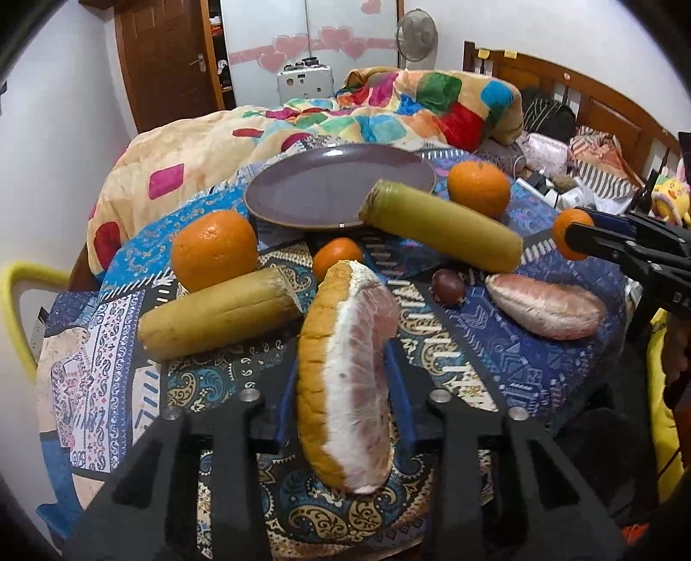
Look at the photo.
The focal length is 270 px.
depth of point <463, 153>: 33.3 cm
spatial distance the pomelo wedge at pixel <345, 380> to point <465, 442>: 4.8 cm
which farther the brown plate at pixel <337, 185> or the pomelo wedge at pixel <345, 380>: the brown plate
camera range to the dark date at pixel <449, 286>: 15.4 cm
